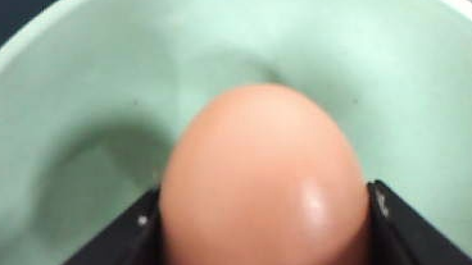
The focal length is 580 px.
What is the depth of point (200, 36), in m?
0.144
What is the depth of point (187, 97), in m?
0.157
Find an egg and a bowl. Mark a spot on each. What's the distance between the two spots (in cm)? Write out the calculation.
Egg: pixel (264, 199), depth ≈ 9.6 cm
Bowl: pixel (68, 122), depth ≈ 13.4 cm
Offset across the image ≈ 4.6 cm
Depth offset = 13.4 − 9.6 = 3.8 cm
Straight-line distance = √(offset across the image² + depth offset²) = √(4.6² + 3.8²) = 6.0 cm
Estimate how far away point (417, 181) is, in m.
0.155
